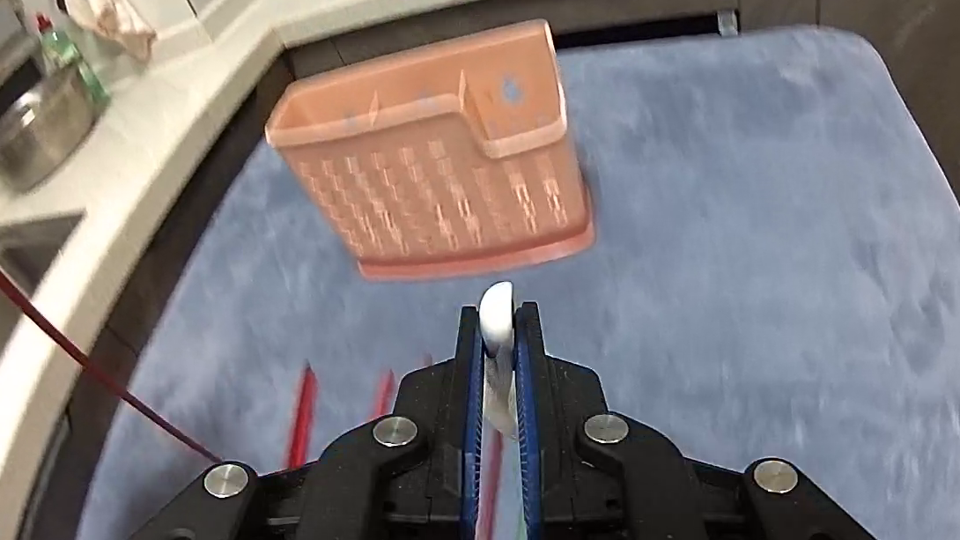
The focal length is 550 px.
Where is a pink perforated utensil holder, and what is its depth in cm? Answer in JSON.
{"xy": [445, 180], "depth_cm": 33.3}
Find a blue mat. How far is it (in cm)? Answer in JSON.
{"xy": [762, 259], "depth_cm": 33.0}
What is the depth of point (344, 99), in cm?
36.5
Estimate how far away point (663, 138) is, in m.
0.43
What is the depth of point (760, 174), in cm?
37.7
